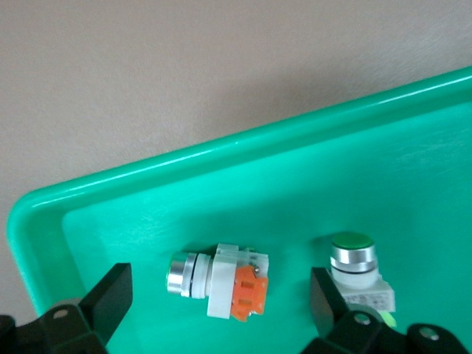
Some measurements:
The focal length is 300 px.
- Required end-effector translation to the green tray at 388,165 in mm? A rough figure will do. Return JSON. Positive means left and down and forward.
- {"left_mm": -108, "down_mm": -61, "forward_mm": 41}
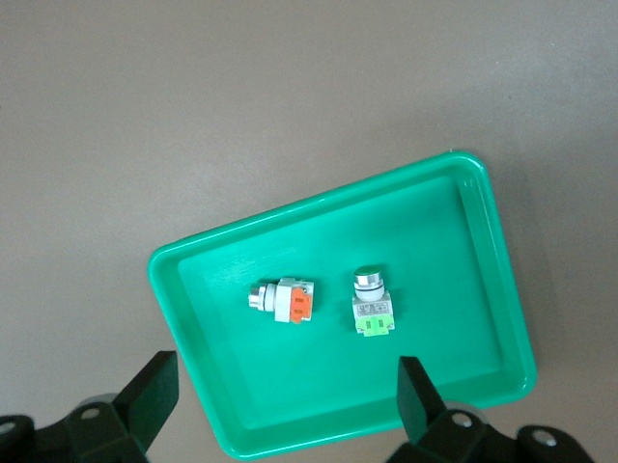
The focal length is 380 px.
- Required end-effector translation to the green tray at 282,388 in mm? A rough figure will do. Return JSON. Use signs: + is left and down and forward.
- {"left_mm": 23, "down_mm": 128, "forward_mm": 237}
